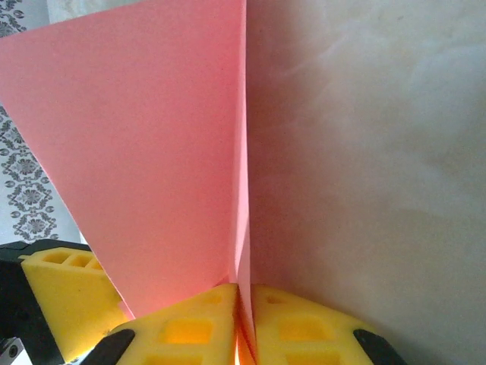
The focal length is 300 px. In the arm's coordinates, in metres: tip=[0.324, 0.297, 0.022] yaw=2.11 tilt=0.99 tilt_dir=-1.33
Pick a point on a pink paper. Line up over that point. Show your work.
Pink paper: at (124, 98)
Where the gripper would land: (270, 288)
Offset right in the image ≈ -0.034 m
Offset up in the image ≈ 0.062 m
Image right, in the arm's axes = (cos(yaw), sin(yaw)) = (cos(2.11), sin(2.11)) = (-0.513, 0.858)
Image up, in the arm's axes = (-sin(yaw), cos(yaw)) = (-0.858, -0.513)
Move = offset right · image right + offset up · image up = -0.034 · (-0.513, 0.858) + 0.062 · (-0.858, -0.513) = (-0.036, -0.061) m
Target = tip + move = (0.324, 0.297) + (-0.036, -0.061) = (0.288, 0.236) m
Distance to move = √((-0.036)² + (-0.061)²) = 0.071 m
Lined up before moving (within 0.02 m)? 0.071 ≥ 0.02, so no
